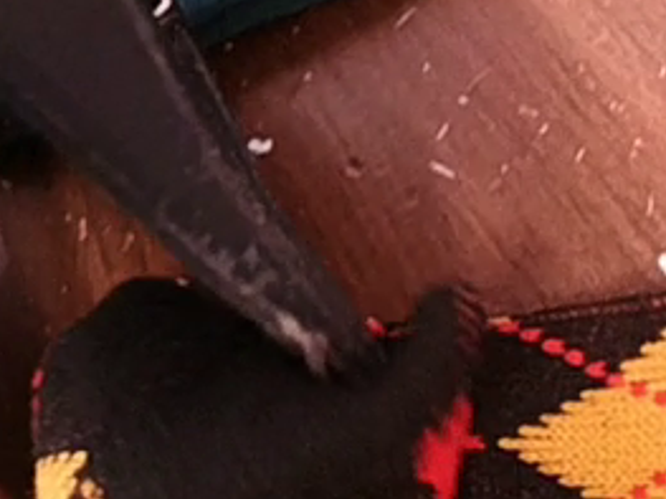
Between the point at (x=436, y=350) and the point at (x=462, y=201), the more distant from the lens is the point at (x=462, y=201).
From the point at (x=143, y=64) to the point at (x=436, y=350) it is 2.1 inches.
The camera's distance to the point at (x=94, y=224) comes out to 6.2 inches.
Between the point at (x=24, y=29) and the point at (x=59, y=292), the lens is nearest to the point at (x=24, y=29).
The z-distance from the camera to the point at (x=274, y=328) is 4.0 inches.
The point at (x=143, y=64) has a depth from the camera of 3.5 inches.
